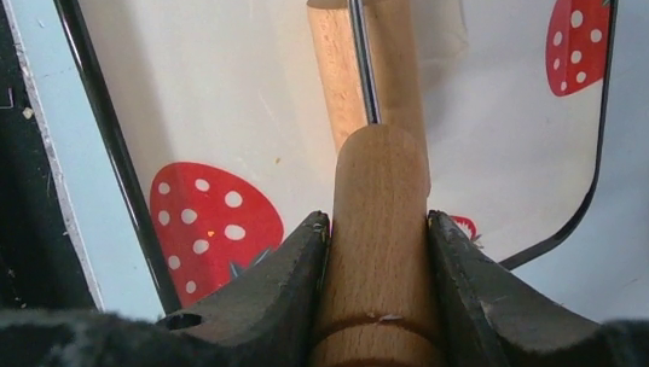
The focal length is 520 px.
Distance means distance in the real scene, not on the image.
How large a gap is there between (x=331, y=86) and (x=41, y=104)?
10.2cm

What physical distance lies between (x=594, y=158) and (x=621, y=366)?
0.320 meters

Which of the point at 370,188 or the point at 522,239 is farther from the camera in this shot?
the point at 522,239

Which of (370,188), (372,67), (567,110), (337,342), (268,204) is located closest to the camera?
(337,342)

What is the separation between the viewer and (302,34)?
0.216m

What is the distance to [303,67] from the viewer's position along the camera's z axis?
221 millimetres

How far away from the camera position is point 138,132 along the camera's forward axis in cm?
20.4

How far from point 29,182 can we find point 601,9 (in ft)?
0.946

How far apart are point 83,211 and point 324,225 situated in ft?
0.394

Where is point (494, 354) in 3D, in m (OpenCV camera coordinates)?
(0.023, 0.023, 0.069)

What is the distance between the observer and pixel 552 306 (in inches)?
3.16

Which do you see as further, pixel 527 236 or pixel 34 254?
pixel 527 236

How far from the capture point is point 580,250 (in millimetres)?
370

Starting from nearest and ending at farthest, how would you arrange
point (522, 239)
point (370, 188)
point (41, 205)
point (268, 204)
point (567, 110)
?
point (370, 188) < point (41, 205) < point (268, 204) < point (567, 110) < point (522, 239)

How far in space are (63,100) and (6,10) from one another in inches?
1.30

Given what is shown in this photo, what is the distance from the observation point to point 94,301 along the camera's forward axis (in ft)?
0.765

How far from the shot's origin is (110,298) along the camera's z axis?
0.232m

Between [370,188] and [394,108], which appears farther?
[394,108]

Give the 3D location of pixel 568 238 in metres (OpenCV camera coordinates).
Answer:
(0.176, 0.040, 0.359)

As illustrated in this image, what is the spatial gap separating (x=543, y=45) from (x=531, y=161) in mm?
71

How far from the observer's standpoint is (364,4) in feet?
0.609

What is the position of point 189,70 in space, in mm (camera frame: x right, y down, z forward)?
(-51, -43, 203)

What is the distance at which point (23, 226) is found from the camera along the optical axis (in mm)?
210
